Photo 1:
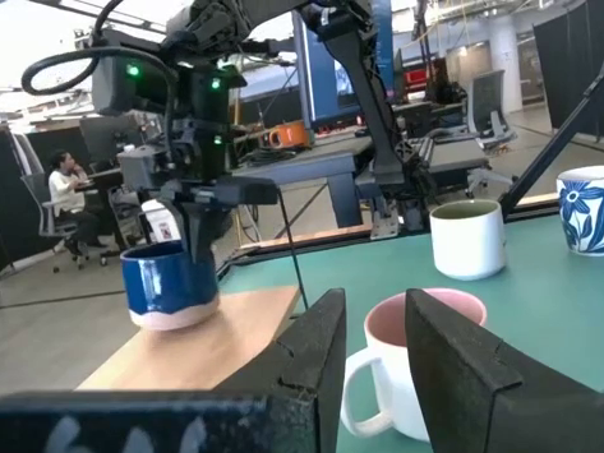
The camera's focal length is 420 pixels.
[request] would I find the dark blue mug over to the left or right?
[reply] Left.
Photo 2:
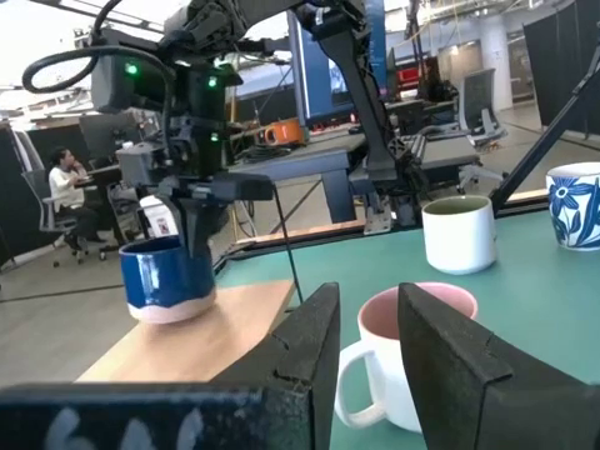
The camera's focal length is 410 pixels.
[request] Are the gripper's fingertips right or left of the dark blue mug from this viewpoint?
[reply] Right.
